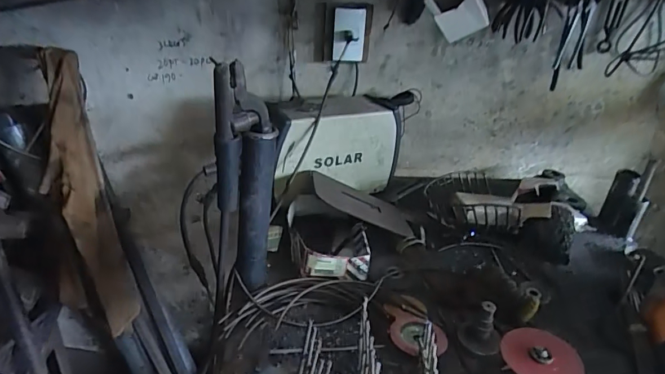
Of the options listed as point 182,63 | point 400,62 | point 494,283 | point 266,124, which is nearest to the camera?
point 266,124

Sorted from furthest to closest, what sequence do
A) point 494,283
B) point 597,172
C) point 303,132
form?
1. point 597,172
2. point 303,132
3. point 494,283

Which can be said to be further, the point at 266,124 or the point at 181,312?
the point at 181,312

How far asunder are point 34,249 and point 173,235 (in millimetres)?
323

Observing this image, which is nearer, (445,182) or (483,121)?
(445,182)

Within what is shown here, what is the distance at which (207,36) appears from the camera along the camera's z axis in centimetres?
104.0

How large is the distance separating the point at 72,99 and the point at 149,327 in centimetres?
65.2

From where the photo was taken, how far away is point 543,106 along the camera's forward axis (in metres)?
1.284

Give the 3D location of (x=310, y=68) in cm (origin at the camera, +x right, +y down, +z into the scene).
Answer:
(-5.2, -28.8, 107.4)

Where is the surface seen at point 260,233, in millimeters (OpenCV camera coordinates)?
(-114, 74, 694)

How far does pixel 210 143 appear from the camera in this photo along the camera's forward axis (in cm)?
112.9

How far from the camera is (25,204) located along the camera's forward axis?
1.053 metres

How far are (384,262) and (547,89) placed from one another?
778mm

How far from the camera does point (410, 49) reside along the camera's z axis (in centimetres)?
115.3

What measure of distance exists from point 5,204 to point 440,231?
1.039 meters

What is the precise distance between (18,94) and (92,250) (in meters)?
0.438

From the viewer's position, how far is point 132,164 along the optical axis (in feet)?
3.832

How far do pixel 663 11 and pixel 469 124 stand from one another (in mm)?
626

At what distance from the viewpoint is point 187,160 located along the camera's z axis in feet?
3.790

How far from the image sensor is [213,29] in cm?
101.8

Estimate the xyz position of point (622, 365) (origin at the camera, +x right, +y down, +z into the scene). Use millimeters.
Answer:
(456, 281, 681)

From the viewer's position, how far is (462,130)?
126.7 centimetres
